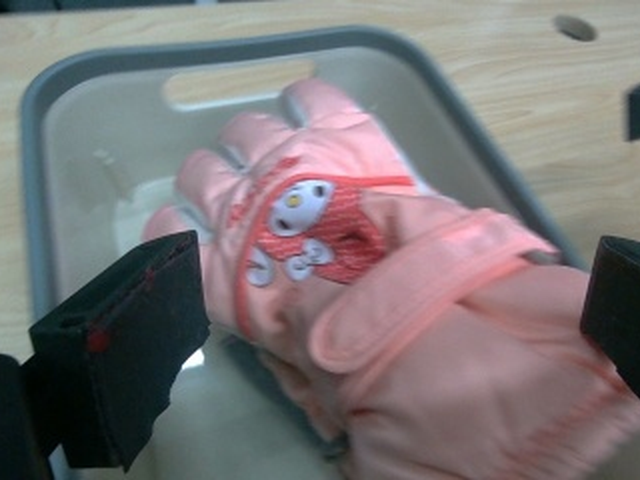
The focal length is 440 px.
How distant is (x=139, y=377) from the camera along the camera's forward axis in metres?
0.073

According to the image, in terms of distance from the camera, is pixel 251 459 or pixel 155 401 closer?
pixel 155 401

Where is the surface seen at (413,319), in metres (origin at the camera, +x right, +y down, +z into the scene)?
(0.026, 0.022, 0.118)

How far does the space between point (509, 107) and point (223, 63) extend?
252mm

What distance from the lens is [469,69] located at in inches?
15.17

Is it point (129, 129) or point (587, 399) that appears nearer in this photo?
point (587, 399)

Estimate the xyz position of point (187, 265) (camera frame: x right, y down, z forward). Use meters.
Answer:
(-0.026, 0.005, 0.089)

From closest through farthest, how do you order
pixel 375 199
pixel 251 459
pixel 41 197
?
pixel 375 199
pixel 41 197
pixel 251 459

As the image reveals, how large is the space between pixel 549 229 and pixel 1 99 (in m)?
0.348

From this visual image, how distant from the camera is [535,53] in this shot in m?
0.413

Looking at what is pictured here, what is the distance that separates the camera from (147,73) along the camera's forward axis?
223 millimetres

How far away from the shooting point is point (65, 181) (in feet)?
0.652

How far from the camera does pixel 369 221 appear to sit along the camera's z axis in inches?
5.66

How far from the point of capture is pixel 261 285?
15.4 centimetres

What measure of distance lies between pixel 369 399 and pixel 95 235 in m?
0.170

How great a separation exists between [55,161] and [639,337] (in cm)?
21.4

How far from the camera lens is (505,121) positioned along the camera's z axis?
0.351 m

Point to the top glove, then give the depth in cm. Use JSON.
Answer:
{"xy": [381, 291], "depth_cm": 12.0}
